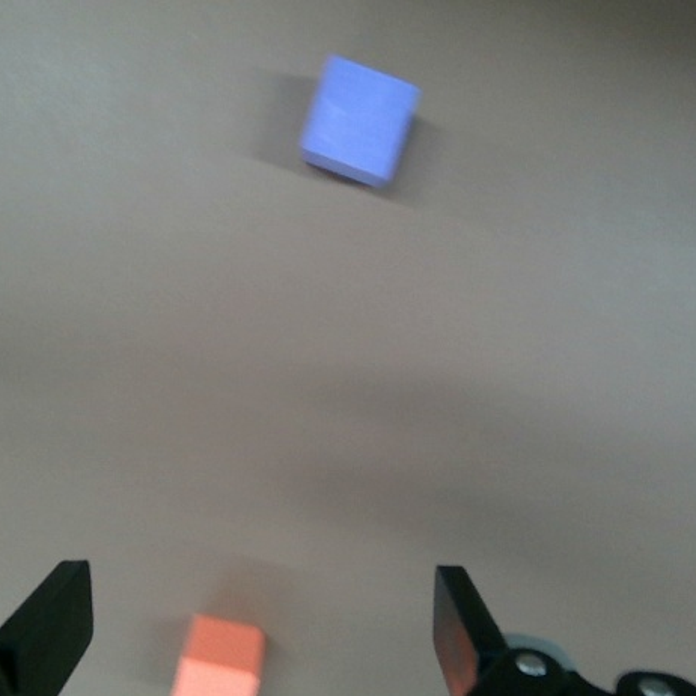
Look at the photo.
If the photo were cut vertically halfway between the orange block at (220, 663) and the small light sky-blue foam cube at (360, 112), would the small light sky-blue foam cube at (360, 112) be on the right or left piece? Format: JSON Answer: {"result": "right"}
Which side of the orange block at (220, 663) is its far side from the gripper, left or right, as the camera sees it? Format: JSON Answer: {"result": "left"}
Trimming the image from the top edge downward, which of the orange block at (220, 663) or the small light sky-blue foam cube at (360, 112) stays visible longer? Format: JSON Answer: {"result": "the orange block"}
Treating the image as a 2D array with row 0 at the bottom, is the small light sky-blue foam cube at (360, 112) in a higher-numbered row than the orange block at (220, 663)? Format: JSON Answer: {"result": "yes"}
